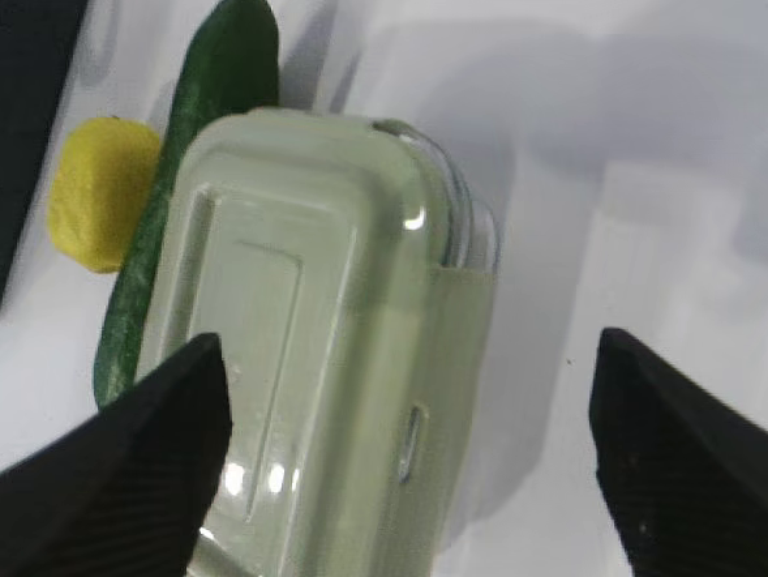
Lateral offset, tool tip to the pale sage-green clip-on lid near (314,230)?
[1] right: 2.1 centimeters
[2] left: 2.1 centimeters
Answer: [2] left: 2.1 centimeters
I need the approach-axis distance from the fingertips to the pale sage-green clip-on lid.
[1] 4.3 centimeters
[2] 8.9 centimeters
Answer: [1] 4.3 centimeters
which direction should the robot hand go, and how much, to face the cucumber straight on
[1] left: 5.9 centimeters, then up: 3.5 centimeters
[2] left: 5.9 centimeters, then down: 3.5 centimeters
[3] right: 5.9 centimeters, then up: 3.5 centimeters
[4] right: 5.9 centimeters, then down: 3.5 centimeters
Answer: [1] left: 5.9 centimeters, then up: 3.5 centimeters
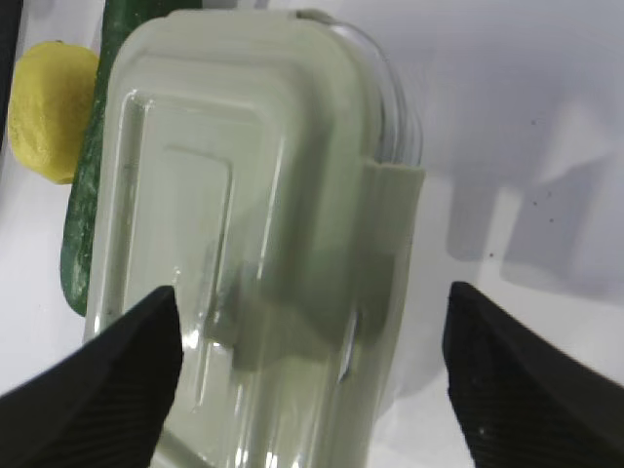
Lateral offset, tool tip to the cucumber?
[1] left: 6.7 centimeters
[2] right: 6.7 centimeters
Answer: [1] left: 6.7 centimeters
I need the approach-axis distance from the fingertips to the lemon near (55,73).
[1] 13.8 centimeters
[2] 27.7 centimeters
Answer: [1] 13.8 centimeters
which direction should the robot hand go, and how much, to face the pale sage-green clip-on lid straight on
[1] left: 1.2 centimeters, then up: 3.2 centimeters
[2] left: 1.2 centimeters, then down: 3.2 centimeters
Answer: [1] left: 1.2 centimeters, then up: 3.2 centimeters
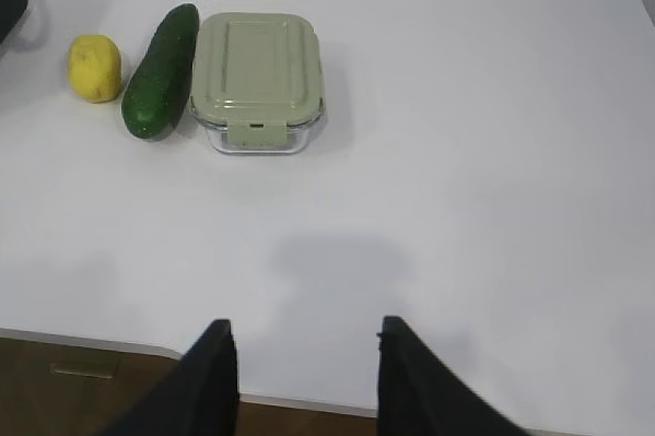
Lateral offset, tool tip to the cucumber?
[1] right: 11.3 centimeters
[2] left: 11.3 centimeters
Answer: [2] left: 11.3 centimeters
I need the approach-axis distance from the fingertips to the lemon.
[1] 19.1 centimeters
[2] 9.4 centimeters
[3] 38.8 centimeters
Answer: [3] 38.8 centimeters
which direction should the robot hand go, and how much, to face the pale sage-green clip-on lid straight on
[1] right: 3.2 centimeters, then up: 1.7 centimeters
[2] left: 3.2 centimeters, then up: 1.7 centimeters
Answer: [2] left: 3.2 centimeters, then up: 1.7 centimeters
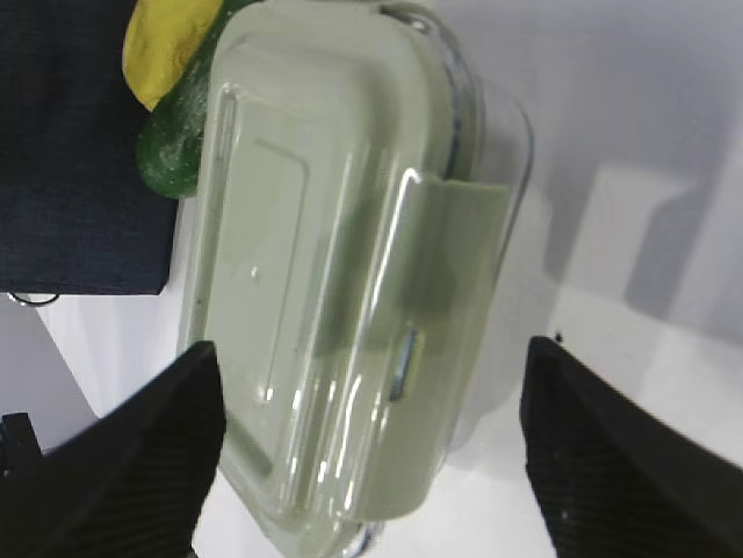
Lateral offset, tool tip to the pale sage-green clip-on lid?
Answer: Left: 0.4 centimeters.
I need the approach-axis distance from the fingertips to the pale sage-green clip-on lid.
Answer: 1.6 centimeters.
